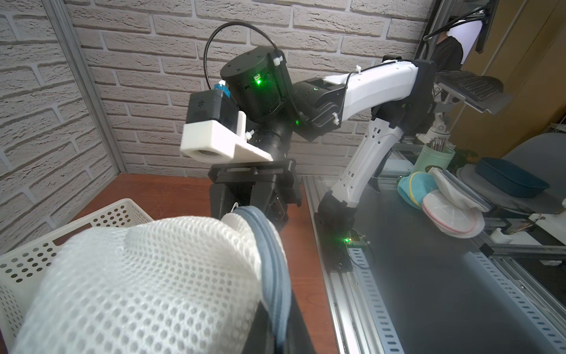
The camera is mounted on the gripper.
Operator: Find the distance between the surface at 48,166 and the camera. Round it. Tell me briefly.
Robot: I'd say 53 cm.
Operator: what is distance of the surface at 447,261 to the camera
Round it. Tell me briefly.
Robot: That's 55 cm.
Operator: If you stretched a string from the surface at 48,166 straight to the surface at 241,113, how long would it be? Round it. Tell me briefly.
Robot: About 67 cm apart.
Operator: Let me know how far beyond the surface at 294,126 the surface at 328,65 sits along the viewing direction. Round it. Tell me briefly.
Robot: About 32 cm.
